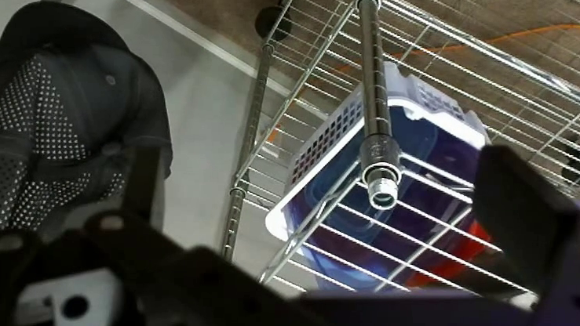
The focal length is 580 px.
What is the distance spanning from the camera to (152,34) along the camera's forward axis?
135.9 cm

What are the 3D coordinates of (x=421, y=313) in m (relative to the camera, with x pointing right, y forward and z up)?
(0.021, 0.098, -0.024)

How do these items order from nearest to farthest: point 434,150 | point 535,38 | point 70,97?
point 70,97 < point 434,150 < point 535,38

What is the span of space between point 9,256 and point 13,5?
119.4 cm

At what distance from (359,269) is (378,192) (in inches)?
13.97

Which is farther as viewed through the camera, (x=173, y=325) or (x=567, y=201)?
(x=567, y=201)

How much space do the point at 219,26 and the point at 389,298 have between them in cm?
146.0

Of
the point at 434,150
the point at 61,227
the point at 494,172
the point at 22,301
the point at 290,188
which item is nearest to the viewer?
the point at 22,301

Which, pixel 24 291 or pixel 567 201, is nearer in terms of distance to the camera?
pixel 24 291

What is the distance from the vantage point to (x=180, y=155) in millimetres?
1151

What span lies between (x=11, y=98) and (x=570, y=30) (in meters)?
1.425

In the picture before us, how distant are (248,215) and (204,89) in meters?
0.366

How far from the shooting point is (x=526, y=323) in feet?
0.282

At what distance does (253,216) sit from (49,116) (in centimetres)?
77.7

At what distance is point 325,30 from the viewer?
1456 mm

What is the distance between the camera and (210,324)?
8.4cm

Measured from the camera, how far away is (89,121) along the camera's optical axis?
1.344 feet

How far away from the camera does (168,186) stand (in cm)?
107.6

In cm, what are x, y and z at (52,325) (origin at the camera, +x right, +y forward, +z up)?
(-4.7, 11.1, -3.2)

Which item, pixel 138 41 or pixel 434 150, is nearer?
pixel 434 150

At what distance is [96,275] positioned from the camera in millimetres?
110

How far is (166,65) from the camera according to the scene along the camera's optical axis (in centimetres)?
131.2

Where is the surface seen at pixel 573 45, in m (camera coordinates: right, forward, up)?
(0.690, 1.498, 0.295)
